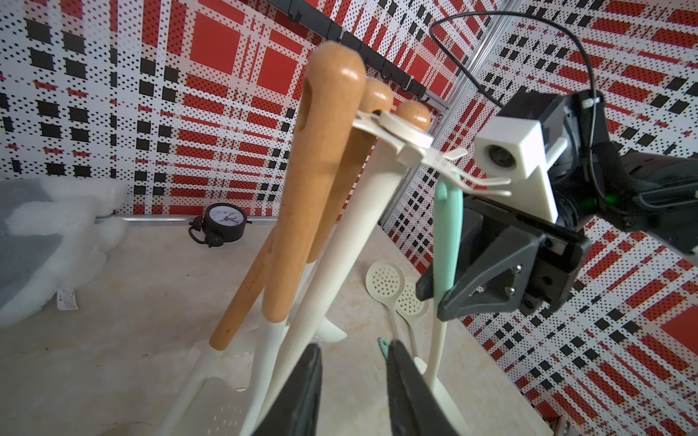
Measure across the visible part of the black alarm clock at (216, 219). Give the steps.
True span ≈ 8.8 cm
Edge pixels: (211, 205), (224, 242)
Span in pixels = √((224 - 211)² + (242 - 205)²) = 39 px
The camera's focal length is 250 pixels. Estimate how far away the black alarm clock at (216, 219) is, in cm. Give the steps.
Distance from the camera = focal length × true span / span in pixels = 250 × 8.8 / 39 = 56.4 cm
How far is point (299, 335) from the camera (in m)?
0.141
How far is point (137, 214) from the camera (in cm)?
51.5
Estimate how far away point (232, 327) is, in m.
0.224
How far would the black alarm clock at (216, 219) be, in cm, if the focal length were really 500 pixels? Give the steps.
Distance from the camera = focal length × true span / span in pixels = 500 × 8.8 / 39 = 112.8 cm
